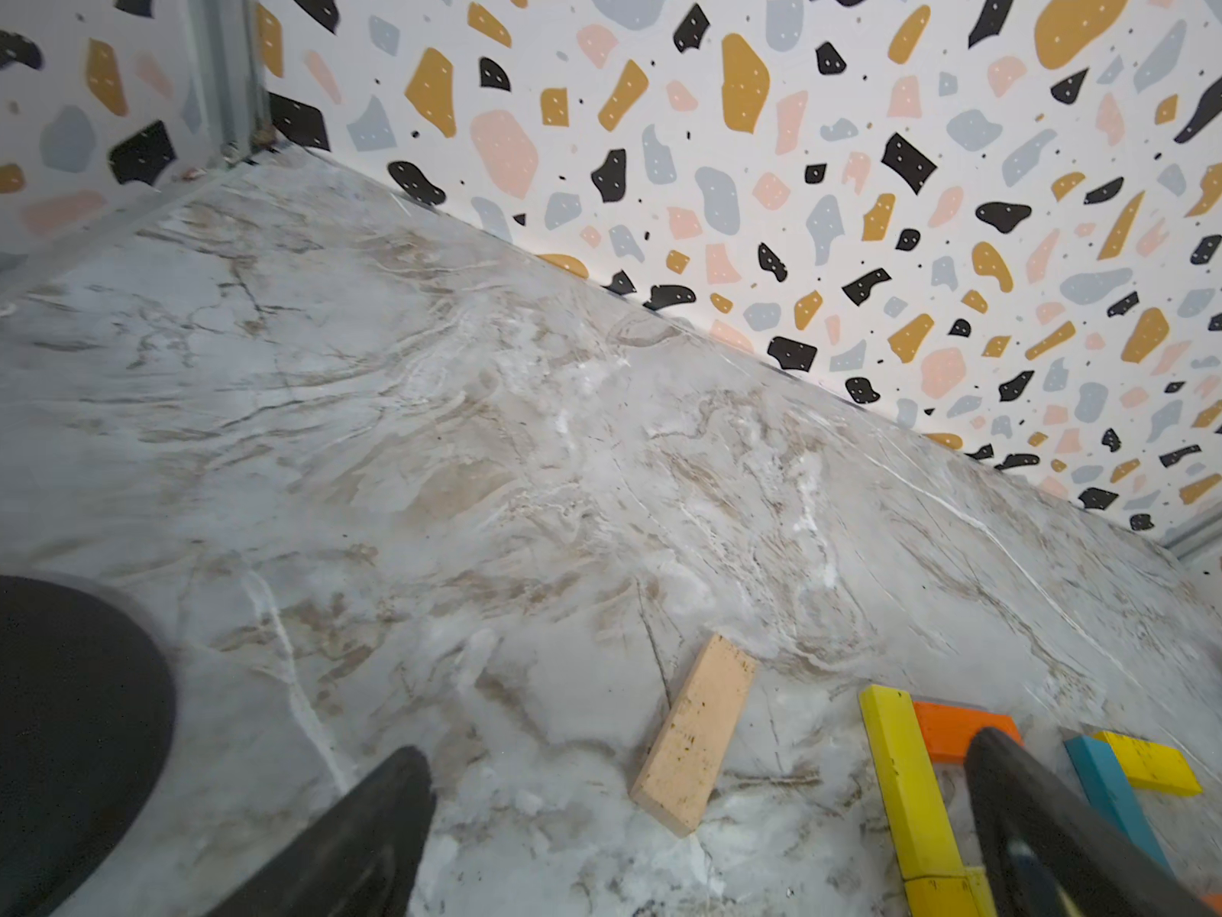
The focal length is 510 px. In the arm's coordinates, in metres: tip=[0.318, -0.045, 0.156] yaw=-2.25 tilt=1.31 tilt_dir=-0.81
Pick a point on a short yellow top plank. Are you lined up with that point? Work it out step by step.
Short yellow top plank: pixel (925, 842)
Going straight down, the gripper lands at: (509, 910)
Error right in the picture ≈ 0.196 m
Error up in the picture ≈ 0.034 m
Picture right, in the arm's axes = (cos(yaw), sin(yaw)) = (cos(-2.25), sin(-2.25)) = (-0.628, -0.778)
Picture up, in the arm's axes = (-sin(yaw), cos(yaw)) = (0.778, -0.628)
Move = error right · picture right + error up · picture up = 0.196 · (-0.628, -0.778) + 0.034 · (0.778, -0.628) = (-0.097, -0.174) m
New position = tip + move = (0.318, -0.045) + (-0.097, -0.174) = (0.221, -0.219) m
Distance to move = √((-0.097)² + (-0.174)²) = 0.199 m
Lined up (within 0.02 m)? 0.199 ≥ 0.02, so no
